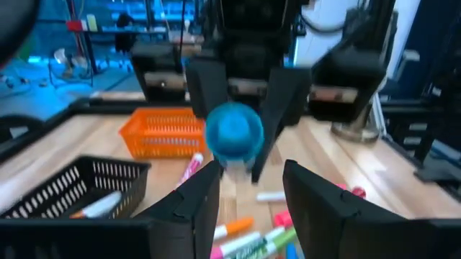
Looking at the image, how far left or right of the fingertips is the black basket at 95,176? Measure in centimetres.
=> Left: 20.8 centimetres.
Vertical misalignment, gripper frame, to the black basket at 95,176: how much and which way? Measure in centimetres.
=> Down: 12.0 centimetres.
